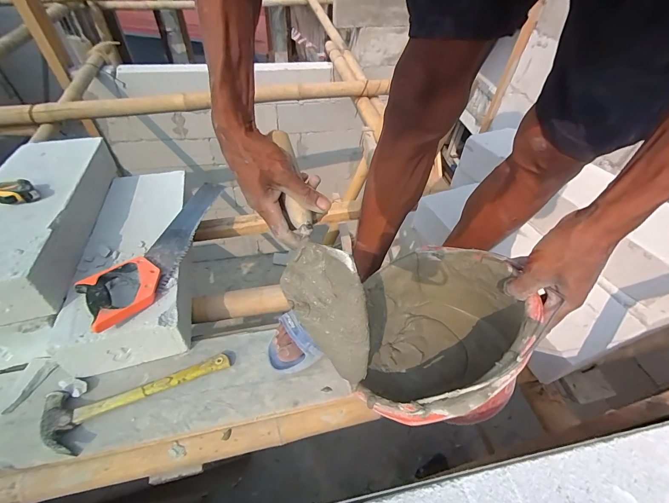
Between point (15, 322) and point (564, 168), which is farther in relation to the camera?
point (15, 322)

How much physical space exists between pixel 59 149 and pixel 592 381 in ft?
4.586

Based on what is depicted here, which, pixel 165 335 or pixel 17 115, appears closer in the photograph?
pixel 165 335

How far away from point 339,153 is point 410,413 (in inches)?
83.15

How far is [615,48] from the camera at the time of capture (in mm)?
300

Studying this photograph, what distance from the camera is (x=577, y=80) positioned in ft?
1.084

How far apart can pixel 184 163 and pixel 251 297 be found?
1728mm

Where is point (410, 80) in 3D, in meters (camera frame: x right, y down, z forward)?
(0.087, -0.196, 0.369)

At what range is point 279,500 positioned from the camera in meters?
1.789

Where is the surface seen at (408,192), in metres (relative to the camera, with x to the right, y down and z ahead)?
(0.115, -0.091, 0.496)

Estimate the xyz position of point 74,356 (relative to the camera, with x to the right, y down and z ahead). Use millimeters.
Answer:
(-437, 176, 540)

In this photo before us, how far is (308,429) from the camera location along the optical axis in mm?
561

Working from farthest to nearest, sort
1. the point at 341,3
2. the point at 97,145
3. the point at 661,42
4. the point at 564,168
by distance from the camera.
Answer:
the point at 341,3 > the point at 97,145 > the point at 564,168 > the point at 661,42

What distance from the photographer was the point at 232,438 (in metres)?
0.537

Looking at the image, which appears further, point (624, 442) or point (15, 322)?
point (15, 322)

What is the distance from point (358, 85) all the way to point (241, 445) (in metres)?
1.489

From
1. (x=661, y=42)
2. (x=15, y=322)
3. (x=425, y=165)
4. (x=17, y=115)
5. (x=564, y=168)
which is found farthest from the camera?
(x=17, y=115)

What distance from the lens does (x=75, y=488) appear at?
0.499 m

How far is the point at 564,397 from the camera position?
65.6 cm

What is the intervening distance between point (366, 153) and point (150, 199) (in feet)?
2.476

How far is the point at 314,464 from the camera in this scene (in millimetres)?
1878

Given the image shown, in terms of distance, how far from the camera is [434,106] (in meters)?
0.384

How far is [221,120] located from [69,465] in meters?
0.568
